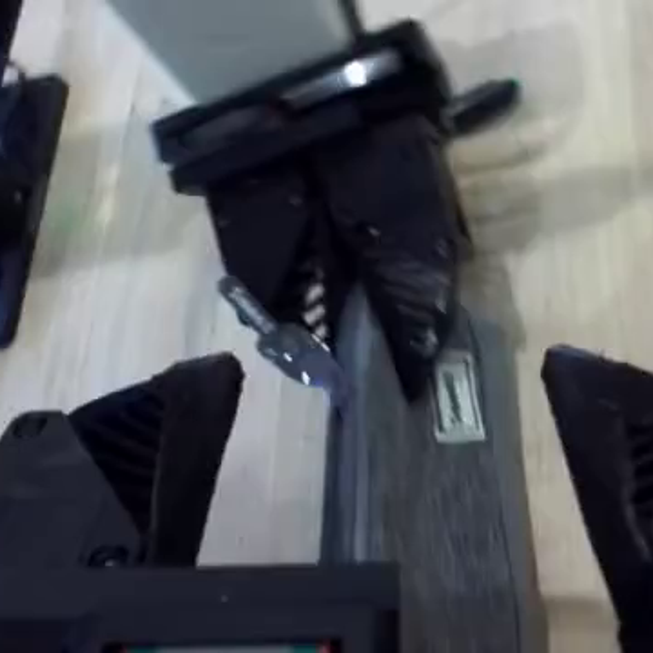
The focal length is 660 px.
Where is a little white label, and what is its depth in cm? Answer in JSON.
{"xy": [459, 427], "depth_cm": 26.2}
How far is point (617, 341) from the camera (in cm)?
29.8
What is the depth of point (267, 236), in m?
0.240
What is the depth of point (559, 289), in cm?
31.4
